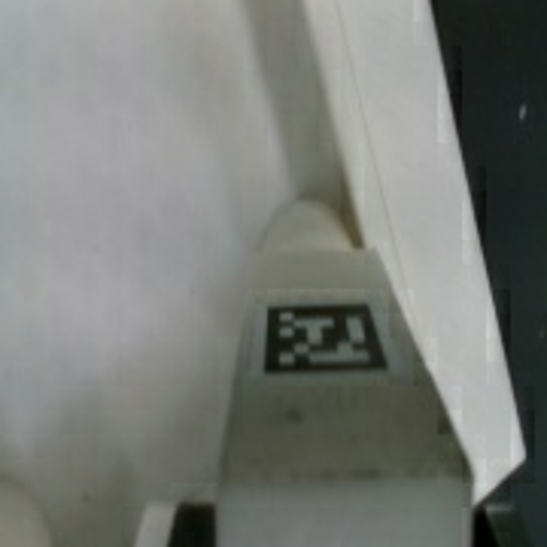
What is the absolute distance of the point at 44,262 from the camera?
0.150 metres

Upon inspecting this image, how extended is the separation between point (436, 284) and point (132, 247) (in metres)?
0.090

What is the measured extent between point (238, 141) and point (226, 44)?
0.053 ft

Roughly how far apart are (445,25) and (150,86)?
0.088m

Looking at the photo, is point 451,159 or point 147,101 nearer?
point 451,159

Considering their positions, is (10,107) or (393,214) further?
(10,107)

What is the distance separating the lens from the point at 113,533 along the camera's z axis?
0.536ft

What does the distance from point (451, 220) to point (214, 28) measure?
0.239 feet

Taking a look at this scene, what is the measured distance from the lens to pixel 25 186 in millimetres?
146

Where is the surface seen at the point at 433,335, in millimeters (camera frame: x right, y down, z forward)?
(43, 9, 127)

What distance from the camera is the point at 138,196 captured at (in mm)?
147

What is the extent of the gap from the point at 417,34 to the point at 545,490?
11.1cm

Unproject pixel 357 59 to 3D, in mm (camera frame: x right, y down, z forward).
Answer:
(20, -29, 116)

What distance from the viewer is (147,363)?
0.509 ft

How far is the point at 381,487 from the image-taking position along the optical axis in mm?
61

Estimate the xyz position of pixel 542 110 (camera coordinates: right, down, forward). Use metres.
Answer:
(0.084, -0.029, 0.147)

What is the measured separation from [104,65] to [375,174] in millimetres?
79

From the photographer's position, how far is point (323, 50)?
11.6cm

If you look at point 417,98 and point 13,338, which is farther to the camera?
point 13,338

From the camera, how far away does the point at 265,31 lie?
0.459ft

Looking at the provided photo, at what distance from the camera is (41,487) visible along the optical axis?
0.527 ft
